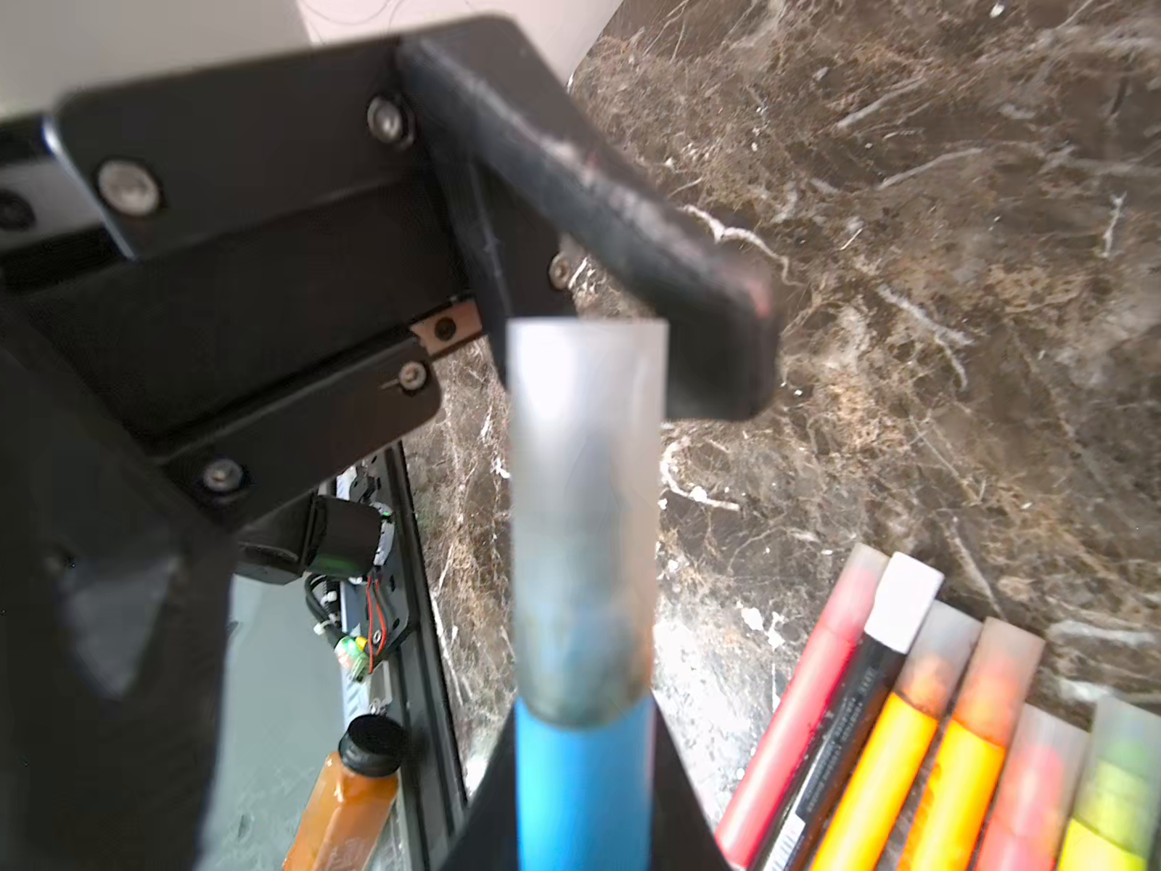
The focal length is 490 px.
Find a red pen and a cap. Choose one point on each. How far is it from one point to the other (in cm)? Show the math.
Red pen: at (757, 796), depth ≈ 19.5 cm
Cap: at (1004, 660), depth ≈ 16.2 cm
Gap across the image ≈ 9.6 cm
Depth gap = 19.5 - 16.2 = 3.3 cm
Distance = sqrt(gap across the image^2 + depth gap^2) = sqrt(9.6^2 + 3.3^2) = 10.2 cm
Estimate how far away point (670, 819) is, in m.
0.062
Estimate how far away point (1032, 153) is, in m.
0.208
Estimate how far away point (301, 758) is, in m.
0.443
